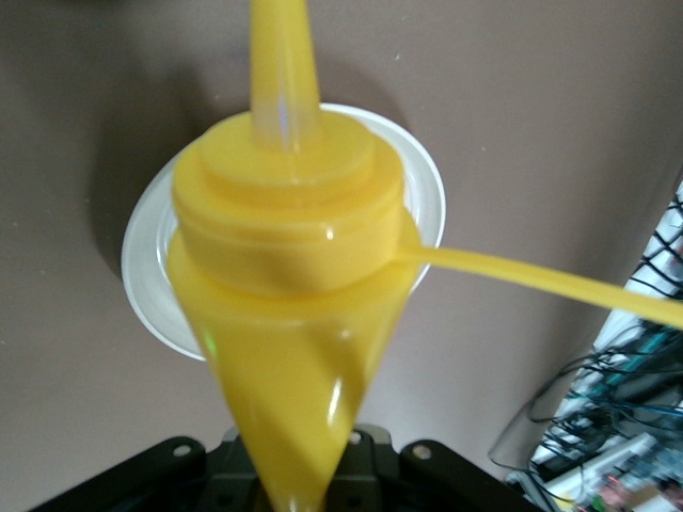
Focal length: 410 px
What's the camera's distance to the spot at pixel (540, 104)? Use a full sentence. In camera coordinates, the spot at pixel (540, 104) has a depth of 11.1 inches.
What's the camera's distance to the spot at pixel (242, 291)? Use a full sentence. In camera coordinates, the spot at pixel (242, 291) has a depth of 6.7 inches.
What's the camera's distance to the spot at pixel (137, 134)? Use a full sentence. In camera coordinates, the spot at pixel (137, 134) has a depth of 7.8 inches.
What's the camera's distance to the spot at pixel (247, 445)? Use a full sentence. In camera coordinates, the spot at pixel (247, 445) has a depth of 4.4 inches.
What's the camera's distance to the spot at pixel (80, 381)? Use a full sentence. In camera coordinates, the spot at pixel (80, 381) has a depth of 11.5 inches.
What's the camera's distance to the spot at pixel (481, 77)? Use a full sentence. In camera coordinates, the spot at pixel (481, 77) has a depth of 9.9 inches.
